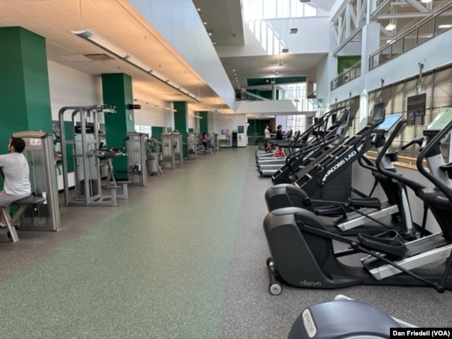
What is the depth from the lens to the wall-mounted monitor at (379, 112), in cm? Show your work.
Edge pixels: (378, 103), (378, 121)
True size across the line of sight ~ 25.5 cm
Size in pixels = 121 - 103 = 18 px
Focal length ~ 280 px
Distance = focal length * true size / size in pixels = 280 * 25.5 / 18 = 396.7 cm
